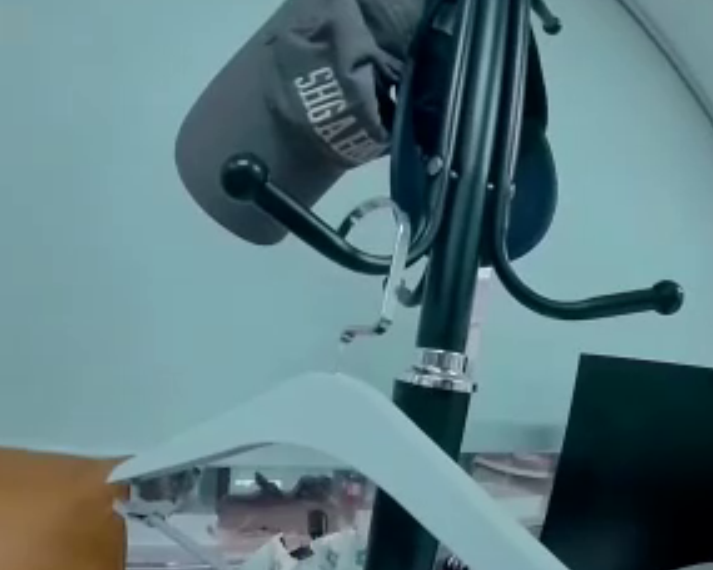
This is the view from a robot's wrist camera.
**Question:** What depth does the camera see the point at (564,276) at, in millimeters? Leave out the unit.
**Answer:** 964

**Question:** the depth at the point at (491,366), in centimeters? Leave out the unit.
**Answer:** 84

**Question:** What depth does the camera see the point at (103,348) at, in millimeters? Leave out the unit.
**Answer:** 545

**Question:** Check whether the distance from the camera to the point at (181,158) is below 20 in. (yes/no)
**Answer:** Yes

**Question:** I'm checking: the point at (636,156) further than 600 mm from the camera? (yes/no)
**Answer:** Yes

